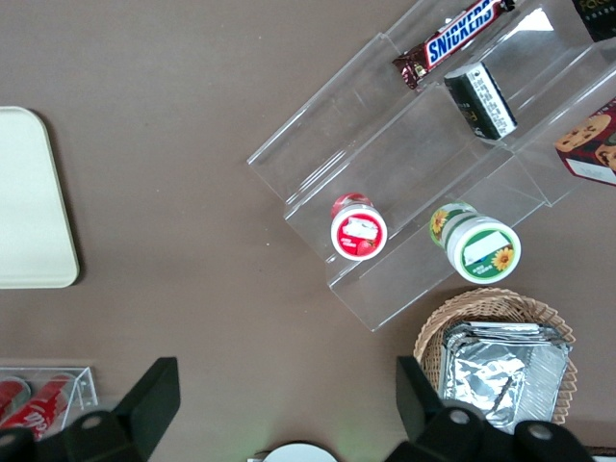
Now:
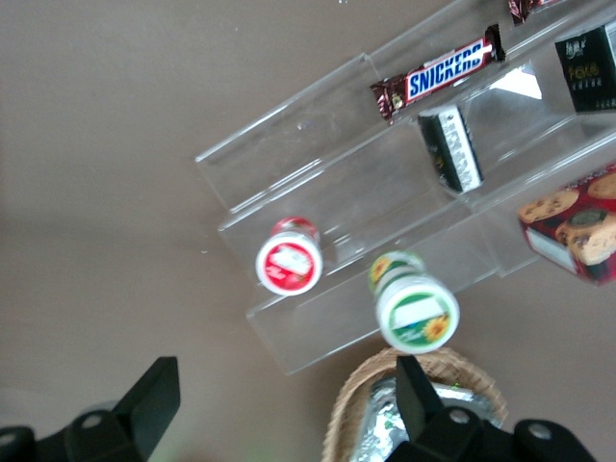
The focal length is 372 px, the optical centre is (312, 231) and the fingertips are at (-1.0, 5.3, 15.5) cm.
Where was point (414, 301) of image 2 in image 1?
[480, 238]
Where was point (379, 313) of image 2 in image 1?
[450, 255]
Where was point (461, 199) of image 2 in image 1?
[500, 144]
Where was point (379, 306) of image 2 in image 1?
[449, 250]
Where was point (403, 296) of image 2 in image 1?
[469, 235]
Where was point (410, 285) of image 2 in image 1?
[474, 225]
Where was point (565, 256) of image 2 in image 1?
[609, 172]
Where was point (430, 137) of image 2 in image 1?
[460, 95]
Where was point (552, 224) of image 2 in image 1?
[591, 147]
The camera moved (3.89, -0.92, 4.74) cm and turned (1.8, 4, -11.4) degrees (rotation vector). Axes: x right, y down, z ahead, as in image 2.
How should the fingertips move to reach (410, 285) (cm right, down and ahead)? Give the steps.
Same point in image 1: (474, 225)
Lens distortion: small
Without the rotation = (474, 225) rotated by (-1.8, -4, 11.4) degrees = (441, 265)
Shift in x = 441 - 410 = 31 px
Pixels from centre = 441 - 312 = 129 px
Depth = (focal length * move right - pixels from centre * move ahead) / shift = (372 * 3.89 - 129 * 4.74) / 31 = (1447.08 - 611.46) / 31 = 835.62 / 31 = 27.0 cm
Right of the camera = (x - centre x) * depth / focal length = (410 - 312) * 27.0 / 372 = 7.1 cm
Down from the camera = (y - centre y) * depth / focal length = (285 - 231) * 27.0 / 372 = 3.9 cm
From the fingertips = (right, down, depth) - fingertips = (7.1, 3.9, 27.0) - (-1.0, 5.3, 15.5) = (8.1, -1.4, 11.5) cm
Would the fingertips close on that exact spot? no
